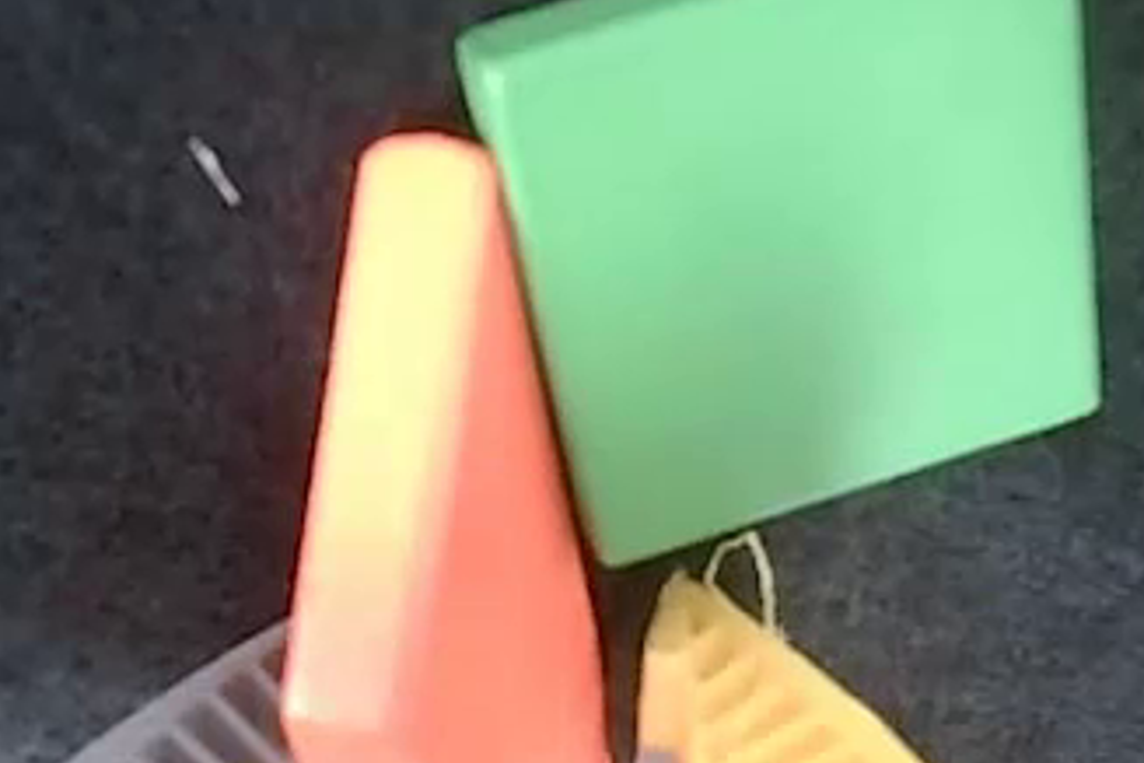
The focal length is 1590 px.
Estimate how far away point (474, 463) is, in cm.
10.4
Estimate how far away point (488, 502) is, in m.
0.108
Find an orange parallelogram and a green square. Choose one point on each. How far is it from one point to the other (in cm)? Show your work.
Orange parallelogram: pixel (446, 687), depth ≈ 10.2 cm
Green square: pixel (795, 155), depth ≈ 10.8 cm
Gap across the image ≈ 4.2 cm
Depth gap = 10.8 − 10.2 = 0.6 cm
Straight-line distance = √(gap across the image² + depth gap²) = √(4.2² + 0.6²) = 4.2 cm
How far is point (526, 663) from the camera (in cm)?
11.8
